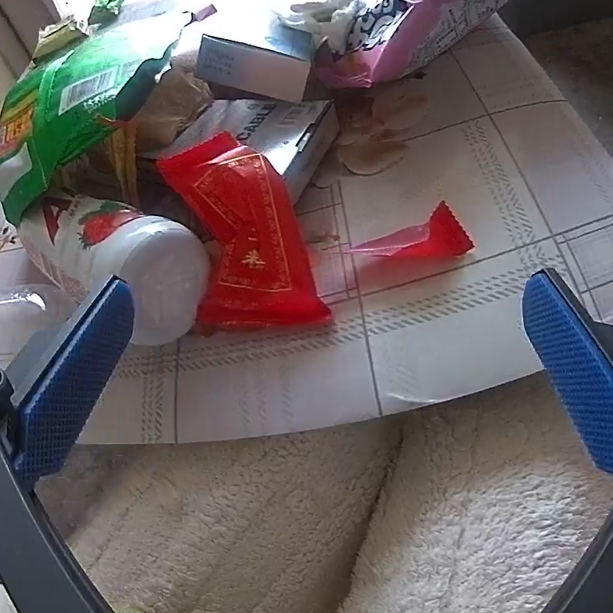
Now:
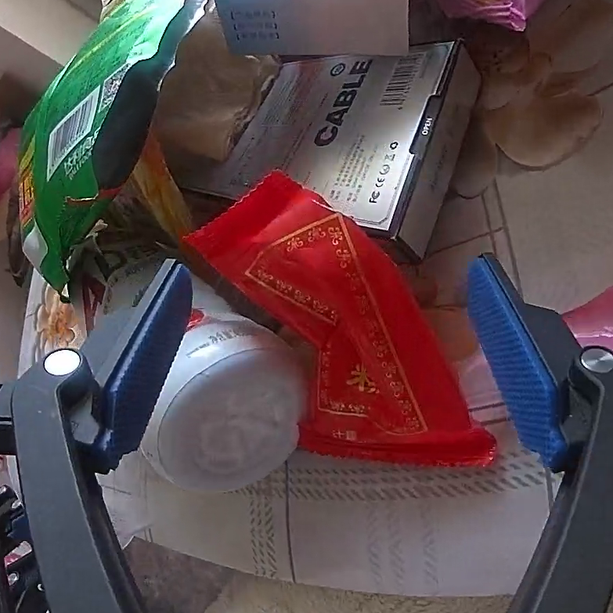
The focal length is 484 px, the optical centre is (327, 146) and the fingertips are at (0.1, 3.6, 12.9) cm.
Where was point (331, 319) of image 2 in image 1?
[239, 222]
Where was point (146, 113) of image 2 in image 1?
[146, 91]
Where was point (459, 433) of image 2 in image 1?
[312, 298]
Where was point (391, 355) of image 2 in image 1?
[278, 242]
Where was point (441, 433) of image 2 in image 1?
[301, 296]
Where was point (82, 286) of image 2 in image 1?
[43, 207]
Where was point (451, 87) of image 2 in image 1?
[323, 122]
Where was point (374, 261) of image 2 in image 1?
[271, 182]
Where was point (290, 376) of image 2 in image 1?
[202, 262]
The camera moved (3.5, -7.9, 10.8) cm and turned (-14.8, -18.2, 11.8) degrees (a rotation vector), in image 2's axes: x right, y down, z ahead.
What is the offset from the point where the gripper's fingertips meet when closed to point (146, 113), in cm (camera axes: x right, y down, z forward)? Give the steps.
In image 1: (146, 91)
Lens distortion: small
Corrected for the turn = (146, 91) rotated by (14.8, 18.2, -11.8) degrees = (282, -11)
Parallax in x = 282 − 146 = 136 px
Pixels from centre = 282 − 327 = -45 px
Depth = (focal length × move right − pixels from centre × move ahead) / parallax = (484 × 3.5 − (-45) × 10.8) / 136 = (1694 − (-486)) / 136 = 2180 / 136 = 16.0 cm
Right of the camera ≈ -6.3 cm
Down from the camera ≈ -1.2 cm
Offset = (right, down, depth) − fingertips = (-6.3, -1.2, 16.0) − (0.1, 3.6, 12.9) = (-6.4, -4.8, 3.1) cm
Between the fingers? no
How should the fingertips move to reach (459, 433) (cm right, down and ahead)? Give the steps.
In image 1: (312, 298)
Lens distortion: too large to triangulate
Depth by eye ≈ 11.7 cm
Right of the camera ≈ 3.8 cm
Down from the camera ≈ 8.2 cm
Offset = (right, down, depth) − fingertips = (3.8, 8.2, 11.7) − (0.1, 3.6, 12.9) = (3.7, 4.6, -1.2) cm
Between the fingers? no
